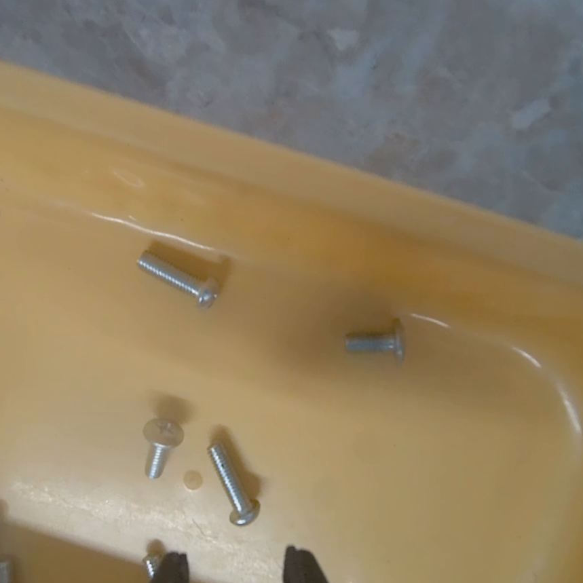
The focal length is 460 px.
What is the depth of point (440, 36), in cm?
12.2
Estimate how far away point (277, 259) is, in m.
0.125
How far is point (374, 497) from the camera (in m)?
0.137
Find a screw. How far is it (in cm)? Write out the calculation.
Position in the image: (243, 514)
Opposite edges: (223, 446), (248, 523)
Size in pixels = √((248 - 223)² + (523 - 446)²) = 81 px
Physical size ≈ 2.4 cm
Depth = focal length · physical size / size in pixels = 460 · 2.4 / 81 = 13.6 cm
